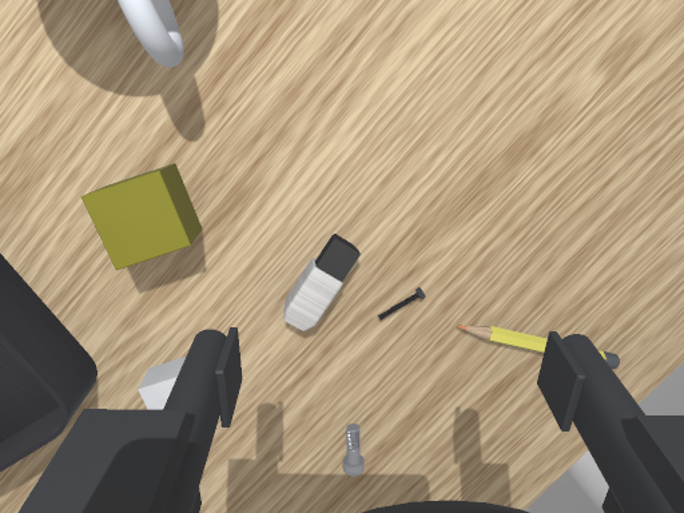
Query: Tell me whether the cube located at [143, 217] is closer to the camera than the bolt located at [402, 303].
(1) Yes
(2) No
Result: 1
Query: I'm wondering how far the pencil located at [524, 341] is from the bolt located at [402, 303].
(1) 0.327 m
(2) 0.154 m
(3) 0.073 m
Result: 3
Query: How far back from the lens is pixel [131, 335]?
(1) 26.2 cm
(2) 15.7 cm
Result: 1
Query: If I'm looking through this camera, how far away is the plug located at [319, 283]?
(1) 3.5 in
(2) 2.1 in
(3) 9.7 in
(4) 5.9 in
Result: 3
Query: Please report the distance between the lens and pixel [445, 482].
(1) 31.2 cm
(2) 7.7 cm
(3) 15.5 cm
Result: 1
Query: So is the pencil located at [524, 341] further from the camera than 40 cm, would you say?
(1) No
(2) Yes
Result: 1
